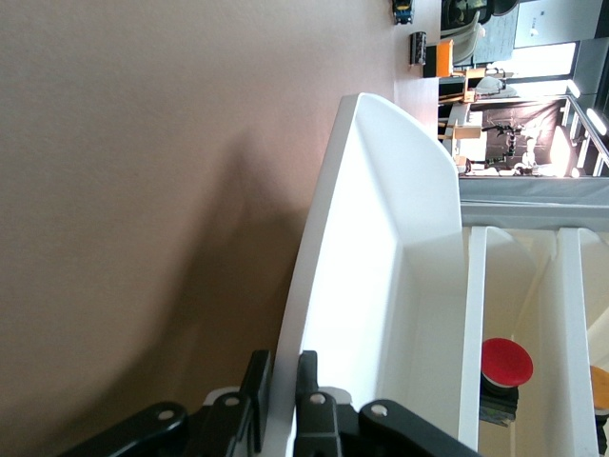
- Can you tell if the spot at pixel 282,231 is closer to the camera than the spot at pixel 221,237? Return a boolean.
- False
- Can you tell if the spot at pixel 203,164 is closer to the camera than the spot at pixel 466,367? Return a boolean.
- True
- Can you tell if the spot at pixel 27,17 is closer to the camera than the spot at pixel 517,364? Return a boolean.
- True
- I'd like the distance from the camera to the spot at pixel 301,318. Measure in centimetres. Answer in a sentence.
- The distance from the camera to the spot at pixel 301,318 comes out to 15.9 cm.
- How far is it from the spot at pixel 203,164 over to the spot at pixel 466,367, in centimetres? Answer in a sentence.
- From the spot at pixel 203,164 to the spot at pixel 466,367 it is 22.9 cm.
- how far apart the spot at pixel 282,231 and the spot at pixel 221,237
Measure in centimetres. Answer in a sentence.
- A straight line from the spot at pixel 282,231 to the spot at pixel 221,237 would be 8.3 cm long.
